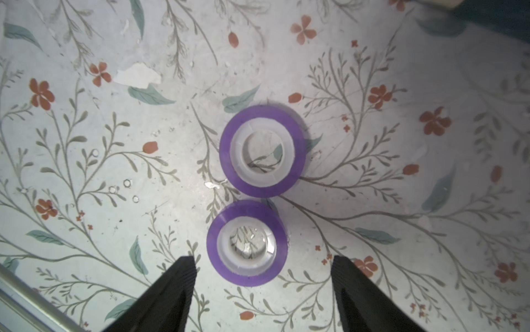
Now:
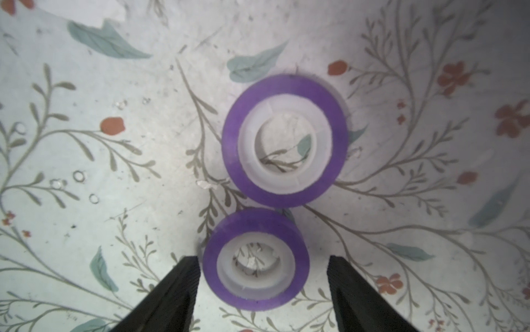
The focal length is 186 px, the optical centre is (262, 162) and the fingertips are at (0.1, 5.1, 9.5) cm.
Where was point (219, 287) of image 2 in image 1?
[219, 264]
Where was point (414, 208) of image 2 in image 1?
[372, 196]
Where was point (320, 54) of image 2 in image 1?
[282, 90]
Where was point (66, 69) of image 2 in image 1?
[125, 114]
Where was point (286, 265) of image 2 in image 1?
[271, 246]
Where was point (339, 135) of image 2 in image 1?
[298, 143]
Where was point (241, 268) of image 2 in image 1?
[239, 252]
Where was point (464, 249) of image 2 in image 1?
[425, 232]
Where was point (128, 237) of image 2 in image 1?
[157, 228]
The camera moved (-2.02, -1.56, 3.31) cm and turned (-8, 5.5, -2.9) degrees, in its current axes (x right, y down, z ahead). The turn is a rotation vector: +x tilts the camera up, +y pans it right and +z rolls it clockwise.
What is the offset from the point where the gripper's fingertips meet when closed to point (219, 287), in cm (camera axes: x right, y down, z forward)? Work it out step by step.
In image 1: (219, 264)
Lens distortion: small
Without the rotation = (219, 264) rotated by (8, -5.5, 2.9) degrees = (199, 232)
Parallax in y = 232 - 287 = -55 px
Pixels from centre = 232 - 162 = 70 px
Depth = (focal length * move down - pixels from centre * move ahead) / parallax = (186 * (-1.56) - 70 * 3.31) / (-55) = (-290.16 - 231.7) / (-55) = -521.86 / (-55) = 9.5 cm
Right of the camera: about -2.2 cm
Down from the camera: about 5.9 cm
Offset = (right, down, depth) - fingertips = (-2.2, 5.9, 9.5) - (0.1, 5.1, 9.5) = (-2.3, 0.8, 0.0) cm
Would the fingertips close on that exact spot? maybe
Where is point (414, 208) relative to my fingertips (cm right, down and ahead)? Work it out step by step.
In image 1: (372, 196)
Lens distortion: small
Without the rotation = (372, 196) rotated by (8, -5.5, 2.9) degrees = (346, 173)
Parallax in x = 346 - 414 = -68 px
Pixels from centre = 346 - 262 = 84 px
Depth = (focal length * move right - pixels from centre * move ahead) / parallax = (186 * (-2.02) - 84 * 3.31) / (-68) = (-375.72 - 278.04) / (-68) = -653.76 / (-68) = 9.6 cm
Right of the camera: about 7.9 cm
Down from the camera: about 2.2 cm
Offset = (right, down, depth) - fingertips = (7.9, 2.2, 9.6) - (0.1, 5.1, 9.5) = (7.8, -2.9, 0.1) cm
Would the fingertips close on that exact spot? no
